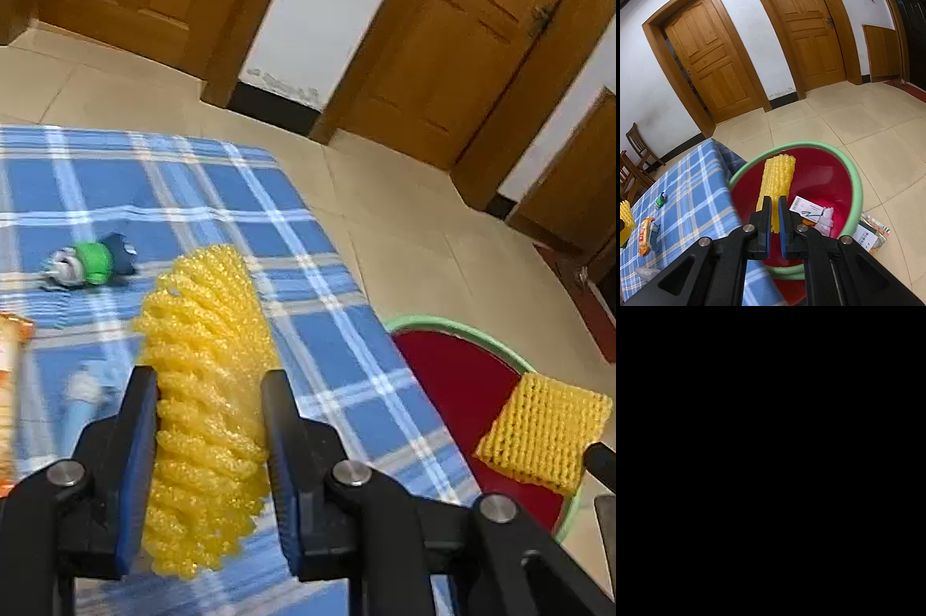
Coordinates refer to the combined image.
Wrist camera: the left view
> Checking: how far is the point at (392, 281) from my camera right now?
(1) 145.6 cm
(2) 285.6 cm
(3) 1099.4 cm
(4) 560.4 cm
1
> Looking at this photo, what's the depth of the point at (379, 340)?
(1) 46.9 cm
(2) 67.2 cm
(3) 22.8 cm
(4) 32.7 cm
4
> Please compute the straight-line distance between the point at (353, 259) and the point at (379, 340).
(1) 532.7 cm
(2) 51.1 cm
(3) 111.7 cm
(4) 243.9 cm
3
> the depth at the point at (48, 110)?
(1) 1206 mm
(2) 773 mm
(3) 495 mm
1
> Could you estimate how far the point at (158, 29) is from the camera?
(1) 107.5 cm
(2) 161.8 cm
2
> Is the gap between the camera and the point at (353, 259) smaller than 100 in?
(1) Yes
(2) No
1
